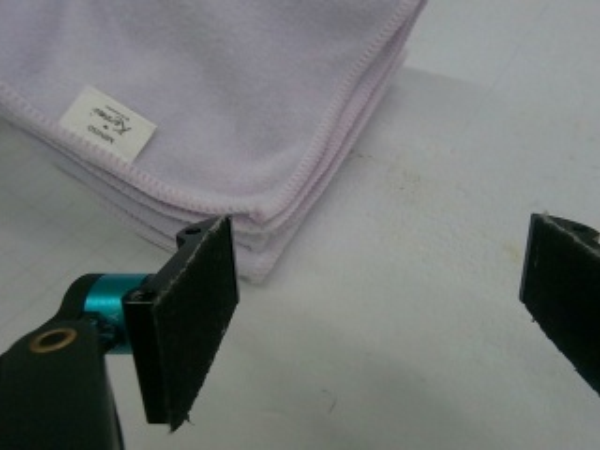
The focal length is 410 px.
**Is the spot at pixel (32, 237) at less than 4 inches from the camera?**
No

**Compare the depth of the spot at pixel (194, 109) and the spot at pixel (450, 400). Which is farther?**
The spot at pixel (194, 109)

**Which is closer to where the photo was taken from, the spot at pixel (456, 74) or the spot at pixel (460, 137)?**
The spot at pixel (460, 137)

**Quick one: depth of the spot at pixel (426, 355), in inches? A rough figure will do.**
~6 inches

